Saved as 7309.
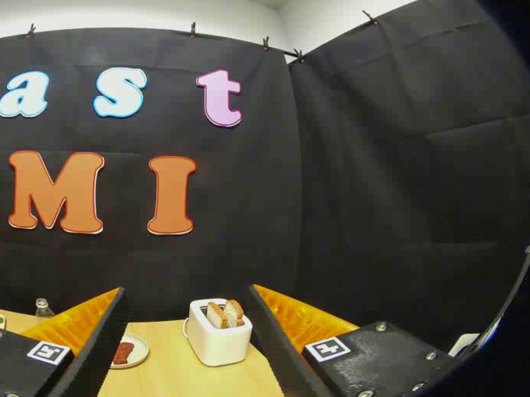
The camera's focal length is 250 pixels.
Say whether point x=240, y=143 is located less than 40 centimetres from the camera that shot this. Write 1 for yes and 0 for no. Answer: 0
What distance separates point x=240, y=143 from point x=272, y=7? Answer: Straight line: 157.9 centimetres.
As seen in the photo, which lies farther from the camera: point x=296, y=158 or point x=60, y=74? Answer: It would be point x=296, y=158.
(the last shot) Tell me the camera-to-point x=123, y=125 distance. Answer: 70.5 centimetres from the camera.
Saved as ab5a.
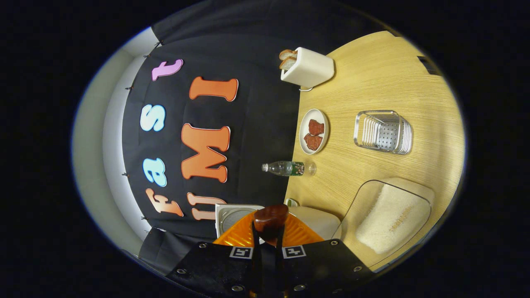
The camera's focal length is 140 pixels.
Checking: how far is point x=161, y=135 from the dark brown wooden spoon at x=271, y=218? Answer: The distance is about 87.4 centimetres.
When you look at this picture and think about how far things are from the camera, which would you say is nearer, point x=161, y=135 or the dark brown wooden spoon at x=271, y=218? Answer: The dark brown wooden spoon at x=271, y=218 sits closer.
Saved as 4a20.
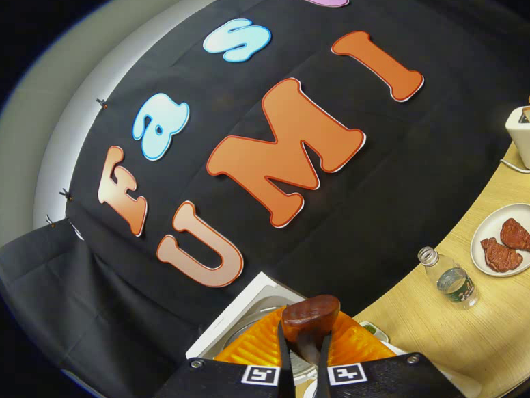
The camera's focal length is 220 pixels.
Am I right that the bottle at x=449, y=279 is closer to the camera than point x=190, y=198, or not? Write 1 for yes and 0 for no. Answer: 1
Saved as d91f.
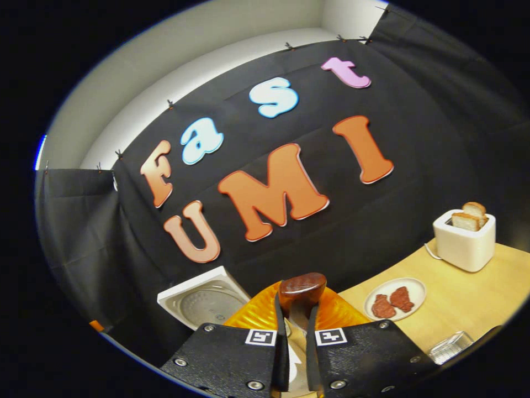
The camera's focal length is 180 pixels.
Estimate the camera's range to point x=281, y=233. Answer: 68.3 centimetres from the camera.
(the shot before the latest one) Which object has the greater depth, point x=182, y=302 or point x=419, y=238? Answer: Point x=182, y=302 lies farther out.
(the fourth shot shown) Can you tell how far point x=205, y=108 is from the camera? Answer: Estimated at 73.2 centimetres.
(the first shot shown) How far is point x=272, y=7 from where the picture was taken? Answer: Close to 143.7 centimetres.
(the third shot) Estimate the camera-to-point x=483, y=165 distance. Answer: I'd say 43.6 centimetres.
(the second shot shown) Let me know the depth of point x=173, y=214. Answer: It's roughly 75.0 centimetres from the lens.
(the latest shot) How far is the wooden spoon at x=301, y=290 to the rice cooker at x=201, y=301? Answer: My estimate is 41.4 centimetres.
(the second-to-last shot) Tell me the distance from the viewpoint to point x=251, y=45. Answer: Around 51.5 centimetres.
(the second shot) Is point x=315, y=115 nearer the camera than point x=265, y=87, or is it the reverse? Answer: Going with point x=315, y=115.
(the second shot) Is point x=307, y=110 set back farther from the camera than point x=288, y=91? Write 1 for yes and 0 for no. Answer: 0
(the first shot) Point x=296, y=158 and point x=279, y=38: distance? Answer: I get 113.2 centimetres.
